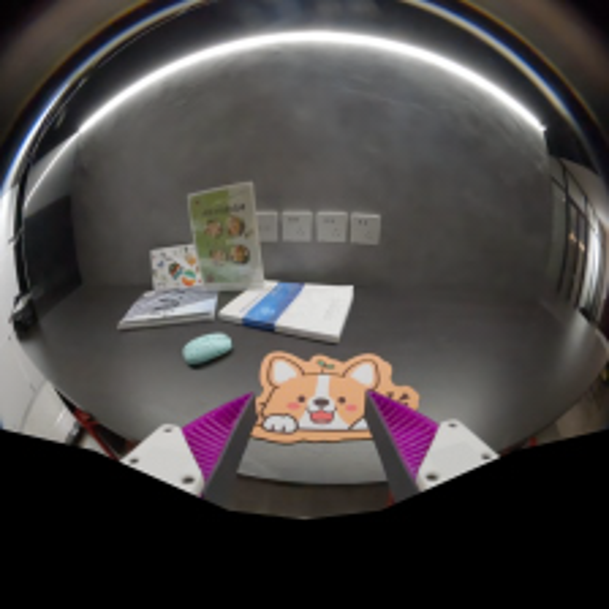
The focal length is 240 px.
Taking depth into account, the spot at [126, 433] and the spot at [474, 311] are 91 centimeters apart.
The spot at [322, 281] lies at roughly 76 centimeters from the camera.
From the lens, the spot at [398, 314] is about 60 centimeters away.
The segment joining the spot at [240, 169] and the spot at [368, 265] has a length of 50 centimeters.
